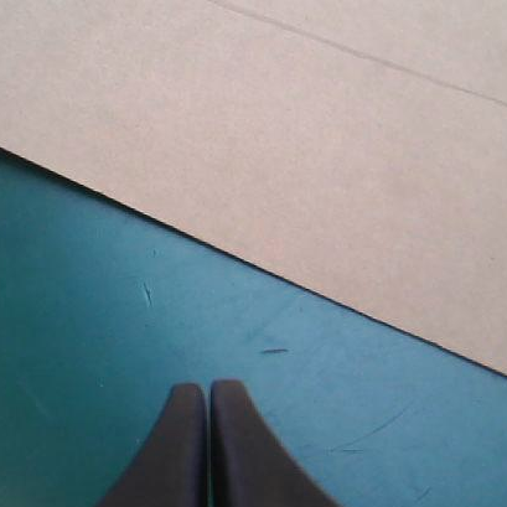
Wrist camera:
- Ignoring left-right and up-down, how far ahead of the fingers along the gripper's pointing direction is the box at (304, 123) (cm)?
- ~15.3 cm
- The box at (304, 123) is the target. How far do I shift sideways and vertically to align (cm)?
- right: 4.2 cm and up: 3.8 cm
